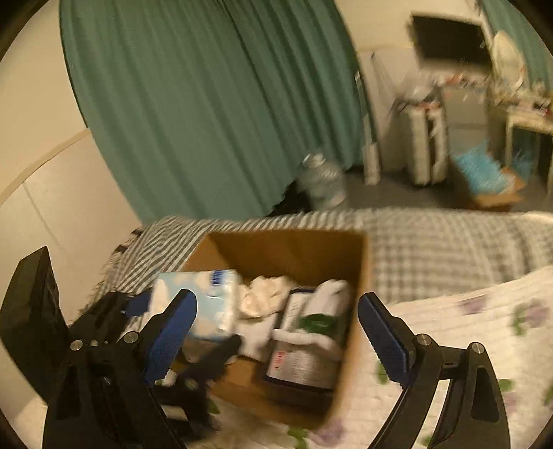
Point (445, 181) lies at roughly 116 cm from the camera.
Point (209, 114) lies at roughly 107 cm from the camera.
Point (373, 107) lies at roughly 137 cm from the camera.
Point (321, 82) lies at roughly 141 cm from the camera.
